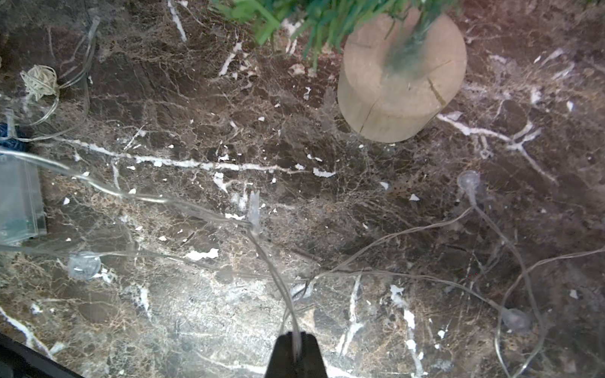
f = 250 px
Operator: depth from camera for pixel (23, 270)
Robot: 23.5 centimetres
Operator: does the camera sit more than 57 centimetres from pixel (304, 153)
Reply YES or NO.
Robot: NO
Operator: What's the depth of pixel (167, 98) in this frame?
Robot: 26.2 centimetres
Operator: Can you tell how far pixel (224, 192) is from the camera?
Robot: 24.4 centimetres
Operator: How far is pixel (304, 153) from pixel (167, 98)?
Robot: 15.3 centimetres
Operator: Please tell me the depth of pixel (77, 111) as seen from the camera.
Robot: 26.3 centimetres
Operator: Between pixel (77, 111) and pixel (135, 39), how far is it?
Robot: 9.5 centimetres
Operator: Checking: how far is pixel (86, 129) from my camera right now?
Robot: 25.9 centimetres
